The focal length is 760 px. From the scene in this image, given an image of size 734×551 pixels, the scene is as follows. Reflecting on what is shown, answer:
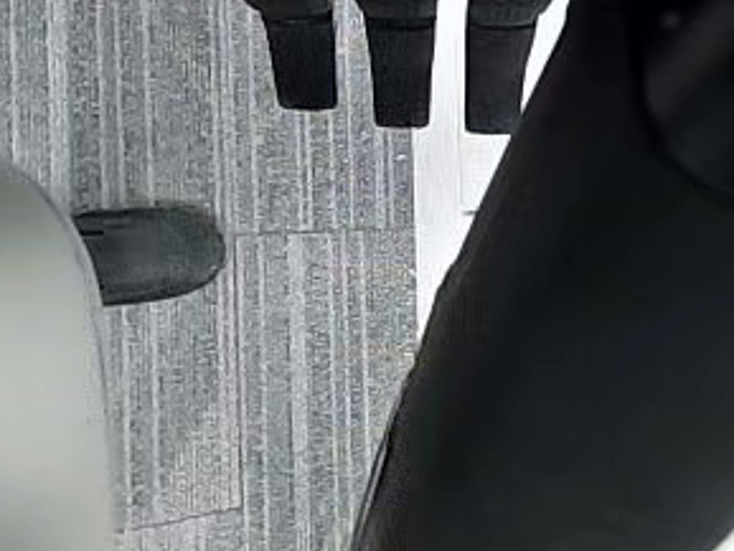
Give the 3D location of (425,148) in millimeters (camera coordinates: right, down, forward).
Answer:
(49, -105, 615)

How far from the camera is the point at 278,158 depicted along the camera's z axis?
609 millimetres

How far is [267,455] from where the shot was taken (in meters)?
0.627

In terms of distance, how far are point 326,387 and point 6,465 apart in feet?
1.744

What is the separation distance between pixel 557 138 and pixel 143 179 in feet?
1.873

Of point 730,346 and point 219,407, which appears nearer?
point 730,346

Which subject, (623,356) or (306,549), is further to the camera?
(306,549)

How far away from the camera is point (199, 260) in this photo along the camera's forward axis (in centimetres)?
58.5

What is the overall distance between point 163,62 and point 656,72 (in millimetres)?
586

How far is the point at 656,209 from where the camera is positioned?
40mm

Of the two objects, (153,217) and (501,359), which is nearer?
(501,359)

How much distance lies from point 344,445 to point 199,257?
19.6cm

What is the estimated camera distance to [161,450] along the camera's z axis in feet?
1.975

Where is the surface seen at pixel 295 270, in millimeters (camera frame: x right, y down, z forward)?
(-55, -6, 622)

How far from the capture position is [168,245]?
22.45 inches

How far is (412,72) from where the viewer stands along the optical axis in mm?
160

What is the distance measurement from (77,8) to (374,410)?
0.388 meters

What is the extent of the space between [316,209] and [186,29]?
17.2 centimetres

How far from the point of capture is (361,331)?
64.3 centimetres

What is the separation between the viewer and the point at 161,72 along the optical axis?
57.7 centimetres

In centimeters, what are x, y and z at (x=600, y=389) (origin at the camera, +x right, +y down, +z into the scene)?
(1.5, 0.7, 4.8)
